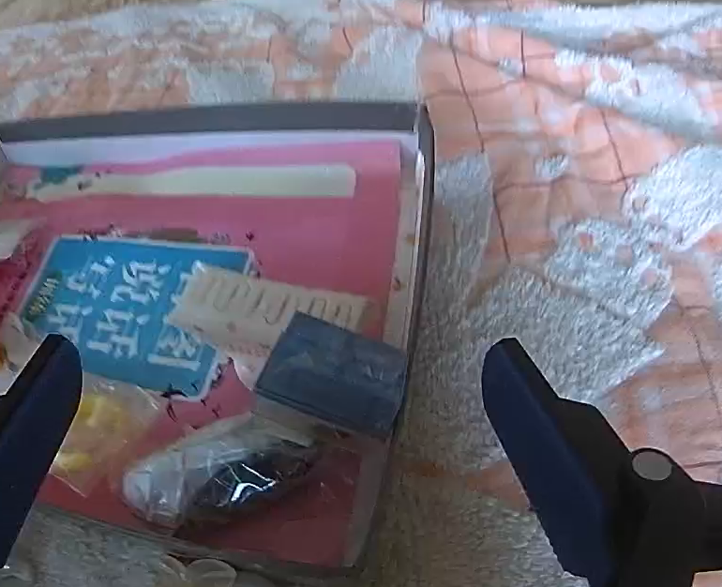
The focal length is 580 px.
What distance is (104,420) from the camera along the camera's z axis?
0.645ft

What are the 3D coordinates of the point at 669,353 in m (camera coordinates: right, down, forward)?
(0.126, 0.029, 0.211)

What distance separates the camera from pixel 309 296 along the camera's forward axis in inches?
8.39

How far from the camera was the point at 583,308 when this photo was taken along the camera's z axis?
9.09 inches

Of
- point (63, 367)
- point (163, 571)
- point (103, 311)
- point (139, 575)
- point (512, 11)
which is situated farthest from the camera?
point (512, 11)

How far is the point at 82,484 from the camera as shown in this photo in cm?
18.0

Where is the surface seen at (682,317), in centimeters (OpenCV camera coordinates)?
(14.0, 1.6, 22.3)

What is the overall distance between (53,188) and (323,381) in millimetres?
263

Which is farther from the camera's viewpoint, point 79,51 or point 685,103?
point 79,51

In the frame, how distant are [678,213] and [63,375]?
0.27 m

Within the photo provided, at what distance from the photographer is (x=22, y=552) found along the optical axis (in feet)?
0.61

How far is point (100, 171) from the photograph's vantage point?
335 mm

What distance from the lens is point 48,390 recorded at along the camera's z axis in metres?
0.09

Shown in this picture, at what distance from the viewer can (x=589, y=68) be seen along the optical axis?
32.1cm

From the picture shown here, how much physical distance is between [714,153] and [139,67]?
0.43 metres

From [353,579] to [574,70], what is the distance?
30.6 centimetres

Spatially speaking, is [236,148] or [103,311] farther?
[236,148]

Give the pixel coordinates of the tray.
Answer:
(415,234)
